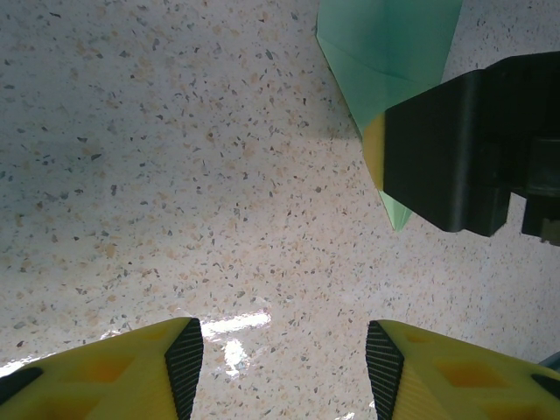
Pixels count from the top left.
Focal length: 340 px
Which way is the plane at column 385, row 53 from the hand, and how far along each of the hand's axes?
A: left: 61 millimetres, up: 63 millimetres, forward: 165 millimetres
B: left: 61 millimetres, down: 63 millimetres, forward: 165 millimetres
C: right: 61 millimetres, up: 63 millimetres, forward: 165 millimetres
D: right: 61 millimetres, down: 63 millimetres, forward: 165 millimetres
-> C
